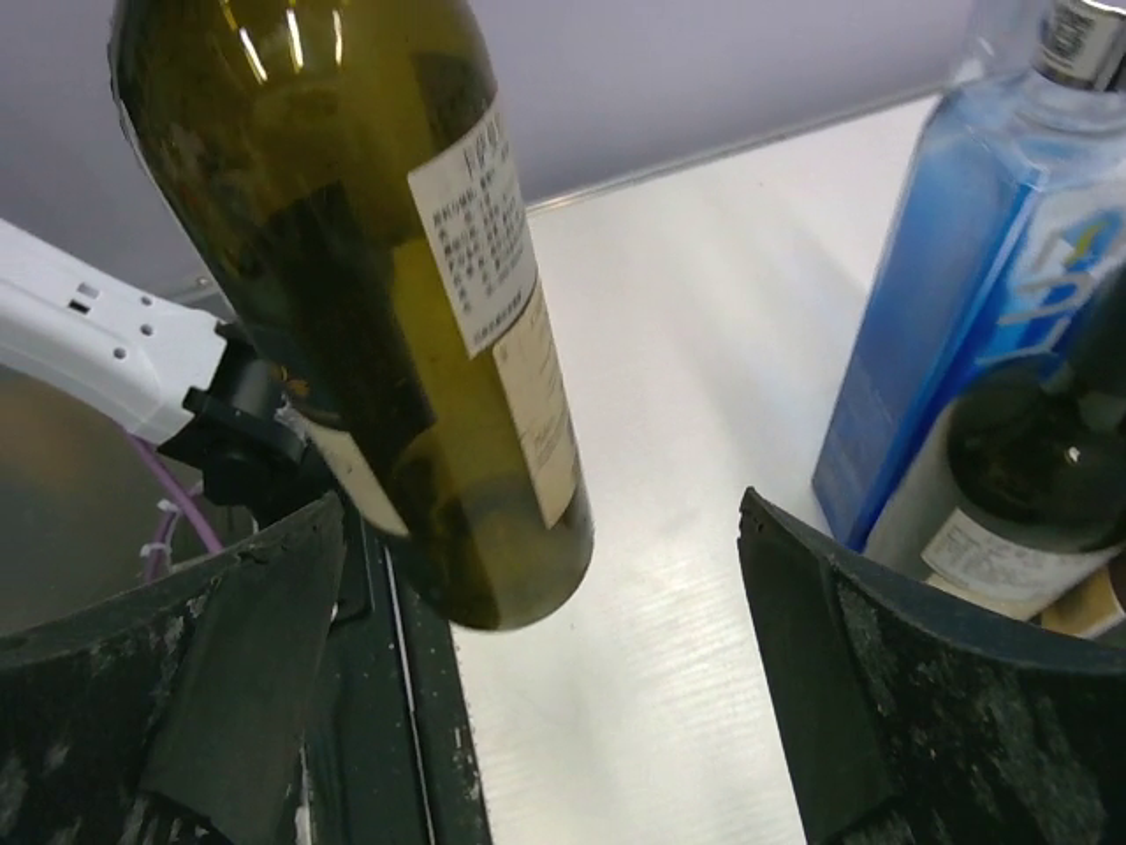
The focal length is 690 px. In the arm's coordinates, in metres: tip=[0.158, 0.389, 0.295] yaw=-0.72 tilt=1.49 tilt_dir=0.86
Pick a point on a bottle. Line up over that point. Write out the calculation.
Bottle: pixel (322, 141)
Spot straight below the gripper: (618, 760)
Gap right in the picture ≈ -0.027 m
Gap up in the picture ≈ 0.036 m
Picture right, in the arm's axes = (cos(yaw), sin(yaw)) = (cos(-0.72), sin(-0.72)) = (0.752, -0.659)
Picture up, in the arm's axes = (-sin(yaw), cos(yaw)) = (0.659, 0.752)
Move = gap right × picture right + gap up × picture up = -0.027 × (0.752, -0.659) + 0.036 × (0.659, 0.752) = (0.003, 0.045) m
New position = tip + move = (0.158, 0.389) + (0.003, 0.045) = (0.161, 0.434) m
Distance to move = √(0.003² + 0.045²) = 0.045 m
Lined up before the move (within 0.02 m)? 0.045 ≥ 0.02, so no
